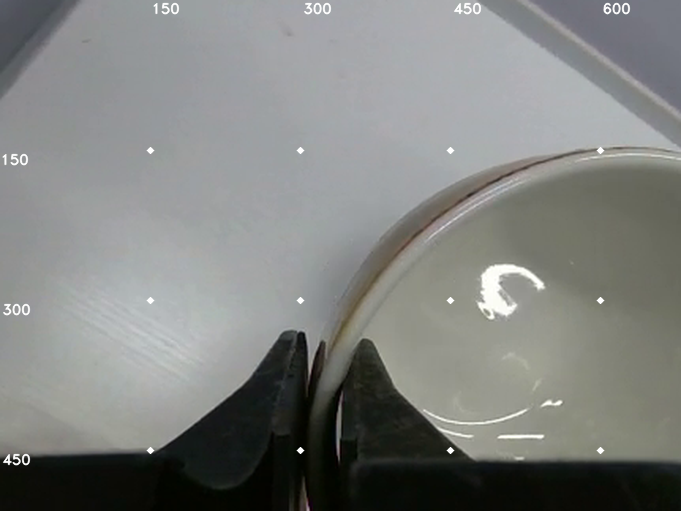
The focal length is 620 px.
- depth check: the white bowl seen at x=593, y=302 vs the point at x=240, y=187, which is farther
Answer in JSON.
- {"answer": "point at x=240, y=187"}
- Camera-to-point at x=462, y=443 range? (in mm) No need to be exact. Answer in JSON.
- {"answer_mm": 169}
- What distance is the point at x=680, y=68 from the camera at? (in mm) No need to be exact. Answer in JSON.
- {"answer_mm": 548}
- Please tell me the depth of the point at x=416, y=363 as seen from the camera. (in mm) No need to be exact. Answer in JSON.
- {"answer_mm": 164}
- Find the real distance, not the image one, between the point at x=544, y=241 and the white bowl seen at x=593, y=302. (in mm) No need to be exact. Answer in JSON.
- {"answer_mm": 24}
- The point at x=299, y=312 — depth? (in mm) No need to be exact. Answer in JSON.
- {"answer_mm": 437}
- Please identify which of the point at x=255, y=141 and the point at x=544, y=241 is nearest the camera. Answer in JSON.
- {"answer": "point at x=544, y=241"}
